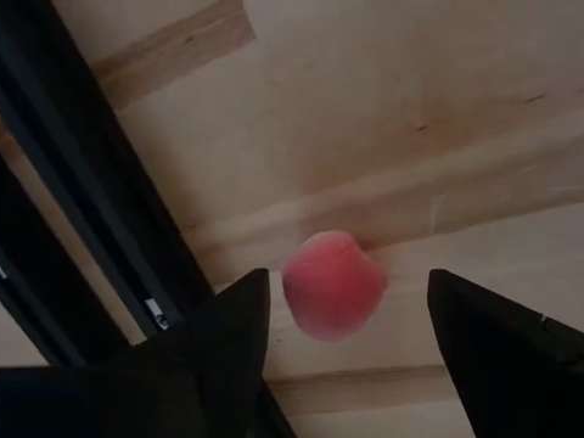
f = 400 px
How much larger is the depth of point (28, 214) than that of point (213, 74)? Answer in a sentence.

The additional distance from the camera to point (28, 214), beyond point (213, 74), is 1.7 inches.

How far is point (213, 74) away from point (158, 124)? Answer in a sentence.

Between point (213, 74) and point (158, 124), the distance is 0.9 inches.

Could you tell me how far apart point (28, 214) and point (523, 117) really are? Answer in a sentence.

The real-world distance between point (28, 214) and point (523, 117) is approximately 6.4 inches.

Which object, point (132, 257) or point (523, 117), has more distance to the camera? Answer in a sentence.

Of point (132, 257) and point (523, 117), the more remote from the camera is point (132, 257).

